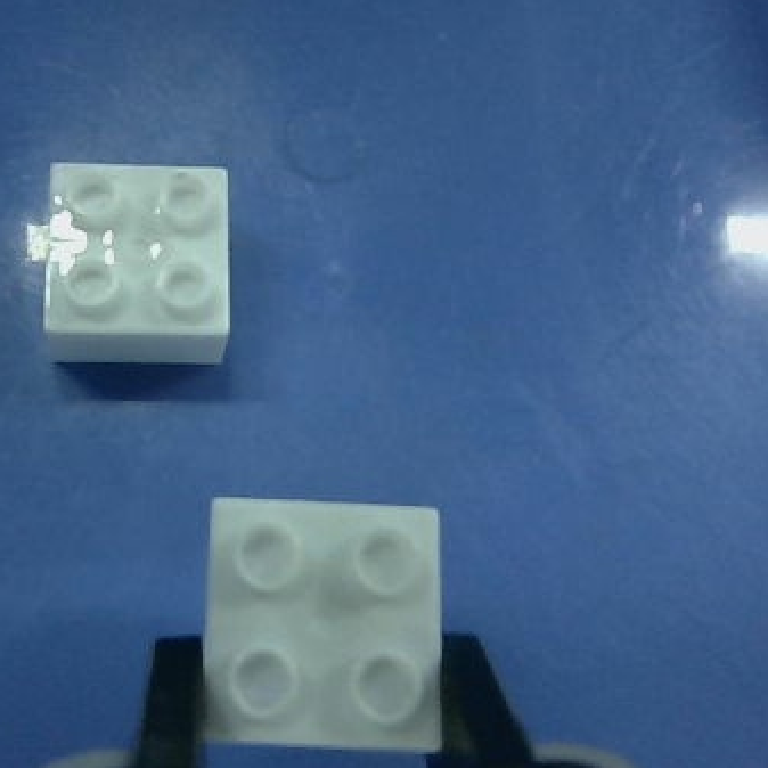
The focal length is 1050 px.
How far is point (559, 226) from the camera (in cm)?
21.4
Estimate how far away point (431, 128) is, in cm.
21.9
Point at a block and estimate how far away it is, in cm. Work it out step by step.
Pixel: (320, 639)
Endpoints: (318, 747), (329, 505)
Size in the image = sqrt((329 - 318)**2 + (747 - 505)**2) = 242 px
Real size ~ 3.1 cm
Distance = focal length * real size / size in the image = 1050 * 3.1 / 242 = 13.5 cm
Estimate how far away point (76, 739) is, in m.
0.176
